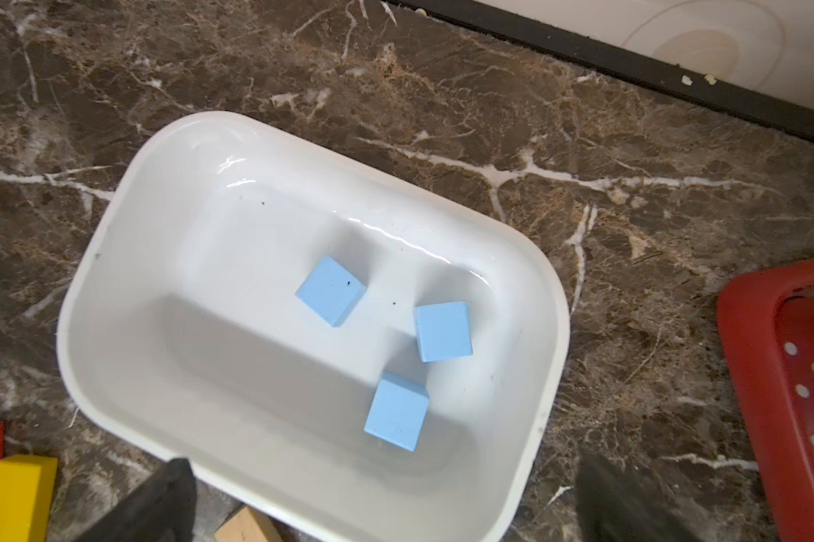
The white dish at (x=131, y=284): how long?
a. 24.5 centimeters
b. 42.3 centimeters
a
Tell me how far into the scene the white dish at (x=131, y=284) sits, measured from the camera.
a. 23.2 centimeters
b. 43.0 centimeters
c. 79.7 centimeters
a
